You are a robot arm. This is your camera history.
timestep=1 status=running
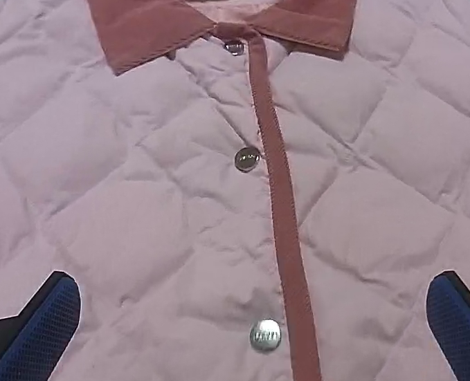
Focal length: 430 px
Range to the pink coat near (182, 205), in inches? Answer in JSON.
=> {"result_in": 8.8}
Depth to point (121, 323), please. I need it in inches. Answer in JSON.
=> {"result_in": 7.4}
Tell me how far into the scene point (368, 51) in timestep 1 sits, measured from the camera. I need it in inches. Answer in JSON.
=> {"result_in": 11.1}
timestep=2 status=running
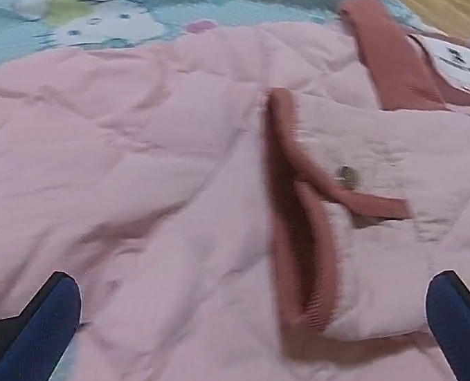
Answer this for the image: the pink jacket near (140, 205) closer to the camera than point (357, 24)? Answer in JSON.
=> {"result": true}
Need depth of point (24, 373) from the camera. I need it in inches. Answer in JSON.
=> {"result_in": 3.1}
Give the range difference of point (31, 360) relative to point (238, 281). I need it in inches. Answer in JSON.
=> {"result_in": -4.8}
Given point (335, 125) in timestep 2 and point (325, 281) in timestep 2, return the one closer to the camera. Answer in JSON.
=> {"result": "point (325, 281) in timestep 2"}
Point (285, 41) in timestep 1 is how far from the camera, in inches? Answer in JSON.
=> {"result_in": 11.3}
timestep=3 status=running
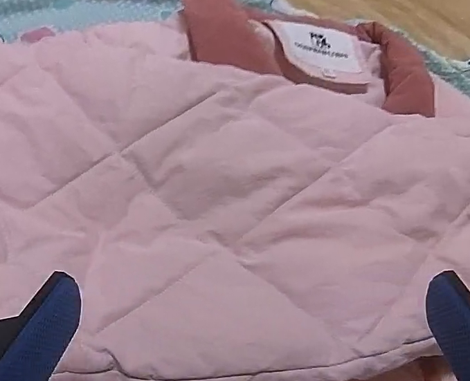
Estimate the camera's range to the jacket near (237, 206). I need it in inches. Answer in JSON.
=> {"result_in": 7.7}
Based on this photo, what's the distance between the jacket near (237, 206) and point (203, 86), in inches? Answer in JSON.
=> {"result_in": 2.9}
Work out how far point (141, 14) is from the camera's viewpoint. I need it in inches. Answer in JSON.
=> {"result_in": 13.9}
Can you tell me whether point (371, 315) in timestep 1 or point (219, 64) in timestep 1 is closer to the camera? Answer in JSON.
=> {"result": "point (371, 315) in timestep 1"}
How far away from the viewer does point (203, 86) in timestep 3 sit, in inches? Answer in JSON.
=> {"result_in": 9.0}
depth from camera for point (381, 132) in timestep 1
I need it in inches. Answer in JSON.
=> {"result_in": 9.8}
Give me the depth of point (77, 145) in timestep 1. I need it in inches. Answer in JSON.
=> {"result_in": 9.5}
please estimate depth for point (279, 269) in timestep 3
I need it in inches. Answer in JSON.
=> {"result_in": 7.1}
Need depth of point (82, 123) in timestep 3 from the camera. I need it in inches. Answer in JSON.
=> {"result_in": 8.0}
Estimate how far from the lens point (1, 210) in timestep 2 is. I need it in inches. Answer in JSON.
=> {"result_in": 7.0}
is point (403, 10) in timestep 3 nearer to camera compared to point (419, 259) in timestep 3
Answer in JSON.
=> {"result": false}
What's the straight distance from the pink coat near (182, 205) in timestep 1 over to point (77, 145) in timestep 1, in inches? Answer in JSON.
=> {"result_in": 3.0}
